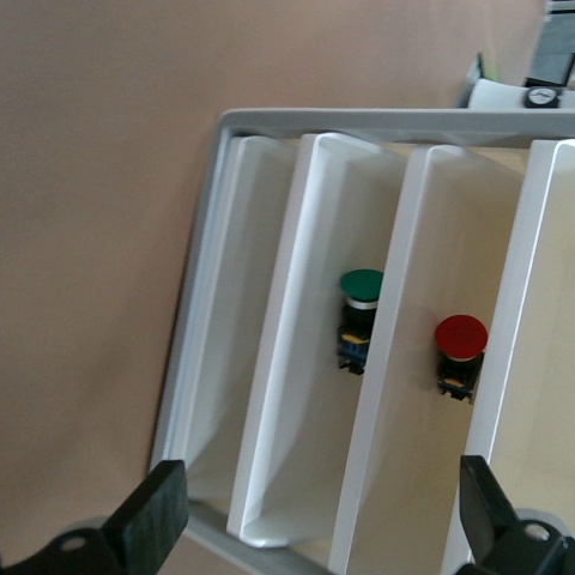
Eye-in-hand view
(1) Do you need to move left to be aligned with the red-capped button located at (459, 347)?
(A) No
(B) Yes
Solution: (A)
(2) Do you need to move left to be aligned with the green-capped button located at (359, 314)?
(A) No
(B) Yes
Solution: (A)
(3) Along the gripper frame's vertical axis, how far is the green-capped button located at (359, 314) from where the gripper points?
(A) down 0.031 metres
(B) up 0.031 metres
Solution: (B)
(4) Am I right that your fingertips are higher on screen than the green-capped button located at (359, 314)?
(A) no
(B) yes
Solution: (A)
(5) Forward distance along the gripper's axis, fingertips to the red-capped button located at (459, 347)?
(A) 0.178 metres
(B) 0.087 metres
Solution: (A)
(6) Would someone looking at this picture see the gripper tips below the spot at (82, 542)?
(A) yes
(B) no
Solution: (B)
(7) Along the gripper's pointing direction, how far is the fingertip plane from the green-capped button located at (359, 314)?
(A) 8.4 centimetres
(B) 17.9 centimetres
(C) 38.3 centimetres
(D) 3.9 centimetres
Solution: (B)
